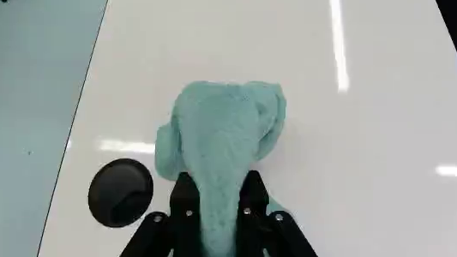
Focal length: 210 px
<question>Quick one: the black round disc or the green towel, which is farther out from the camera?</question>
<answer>the black round disc</answer>
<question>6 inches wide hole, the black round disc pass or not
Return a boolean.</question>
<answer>true</answer>
